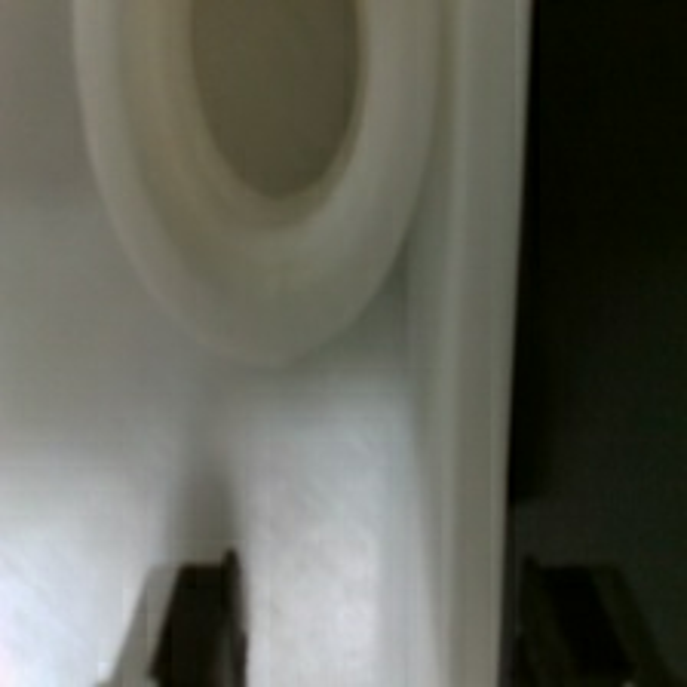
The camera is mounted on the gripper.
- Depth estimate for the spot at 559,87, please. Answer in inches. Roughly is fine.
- 3 in
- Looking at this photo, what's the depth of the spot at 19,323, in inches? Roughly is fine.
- 3 in
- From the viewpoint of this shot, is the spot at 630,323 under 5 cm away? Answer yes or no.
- no
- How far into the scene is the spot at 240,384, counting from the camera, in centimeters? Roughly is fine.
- 9 cm
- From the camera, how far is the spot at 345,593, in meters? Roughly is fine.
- 0.10 m
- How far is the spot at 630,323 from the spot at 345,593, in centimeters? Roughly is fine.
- 6 cm
